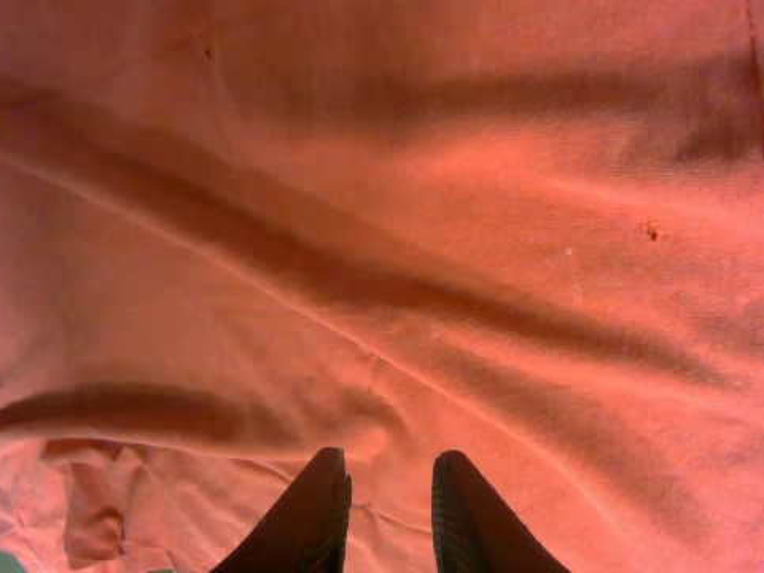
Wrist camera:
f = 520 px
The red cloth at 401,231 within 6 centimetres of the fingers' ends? no
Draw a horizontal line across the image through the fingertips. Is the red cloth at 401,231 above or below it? above
